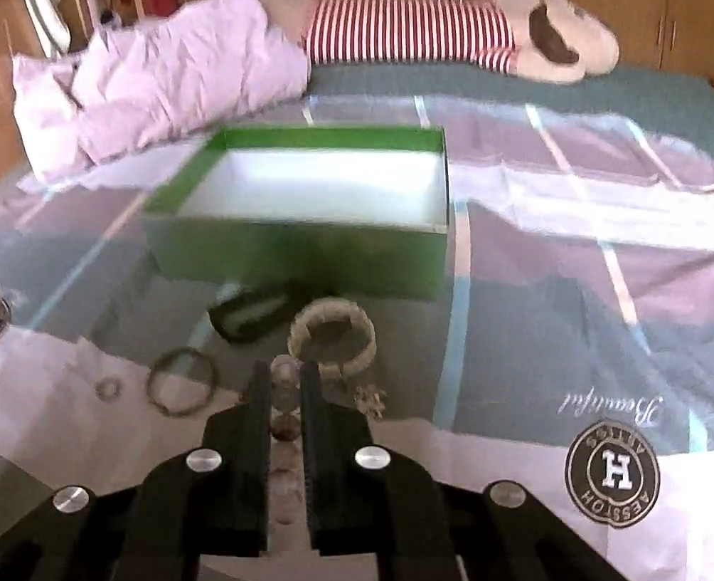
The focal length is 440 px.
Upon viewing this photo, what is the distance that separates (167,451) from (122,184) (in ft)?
1.473

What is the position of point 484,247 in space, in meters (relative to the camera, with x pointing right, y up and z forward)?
(0.127, 0.041, 0.420)

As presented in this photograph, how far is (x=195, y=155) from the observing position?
44.7cm

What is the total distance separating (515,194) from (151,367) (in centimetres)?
43.3

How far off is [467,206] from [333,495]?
0.436m

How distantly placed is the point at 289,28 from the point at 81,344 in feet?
2.920

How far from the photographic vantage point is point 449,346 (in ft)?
1.105

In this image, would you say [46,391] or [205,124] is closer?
[46,391]

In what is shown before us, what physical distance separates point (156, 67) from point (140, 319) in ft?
1.628

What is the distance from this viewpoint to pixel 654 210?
46.1cm

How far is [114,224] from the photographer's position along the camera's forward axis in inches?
19.04

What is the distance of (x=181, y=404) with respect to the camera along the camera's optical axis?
0.299 meters

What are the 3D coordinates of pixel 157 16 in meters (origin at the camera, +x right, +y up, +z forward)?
(-0.541, 0.778, 0.968)

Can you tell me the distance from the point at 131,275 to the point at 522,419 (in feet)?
1.251

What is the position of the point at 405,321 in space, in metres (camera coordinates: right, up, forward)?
(0.040, -0.025, 0.358)

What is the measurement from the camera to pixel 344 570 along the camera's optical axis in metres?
0.215

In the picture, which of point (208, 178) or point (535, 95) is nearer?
point (208, 178)

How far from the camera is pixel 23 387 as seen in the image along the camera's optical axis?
0.970 ft

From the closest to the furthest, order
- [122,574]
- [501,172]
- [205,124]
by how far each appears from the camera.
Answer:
1. [122,574]
2. [501,172]
3. [205,124]

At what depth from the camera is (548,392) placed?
0.976ft

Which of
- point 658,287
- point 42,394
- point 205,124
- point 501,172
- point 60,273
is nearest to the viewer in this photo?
point 42,394

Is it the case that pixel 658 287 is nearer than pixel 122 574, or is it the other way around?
pixel 122 574

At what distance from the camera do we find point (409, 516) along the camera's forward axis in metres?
0.066
